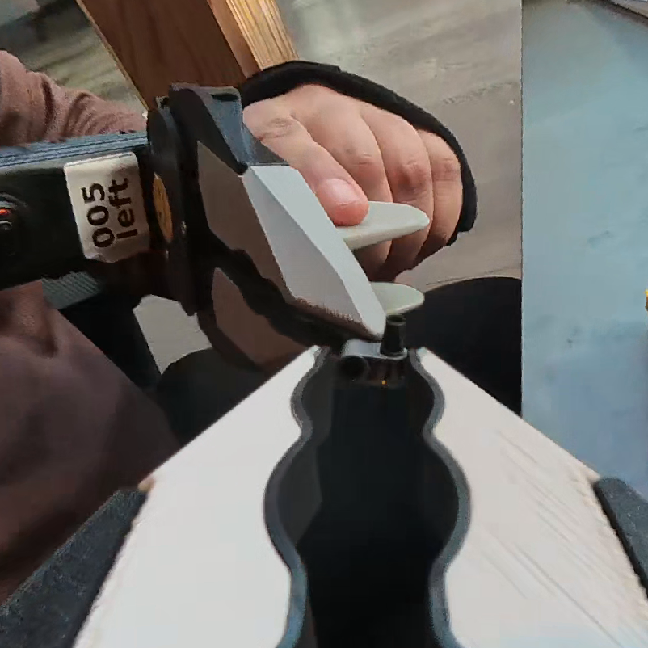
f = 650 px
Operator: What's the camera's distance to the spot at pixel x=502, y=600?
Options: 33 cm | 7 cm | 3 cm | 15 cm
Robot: 7 cm
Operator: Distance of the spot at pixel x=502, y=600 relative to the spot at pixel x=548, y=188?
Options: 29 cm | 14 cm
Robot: 29 cm
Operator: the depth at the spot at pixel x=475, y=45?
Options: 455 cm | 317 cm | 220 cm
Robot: 220 cm
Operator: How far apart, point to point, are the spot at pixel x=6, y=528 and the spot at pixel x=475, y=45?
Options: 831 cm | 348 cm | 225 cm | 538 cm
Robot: 225 cm
